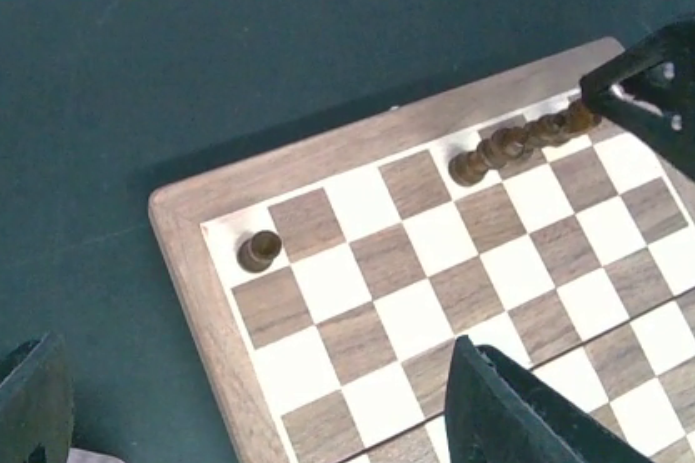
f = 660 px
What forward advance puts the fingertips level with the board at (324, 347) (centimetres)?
Approximately 16.0 cm.
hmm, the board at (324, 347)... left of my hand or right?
Right.
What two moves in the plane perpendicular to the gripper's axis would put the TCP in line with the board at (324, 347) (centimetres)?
Right 2.8 cm and down 13.8 cm.
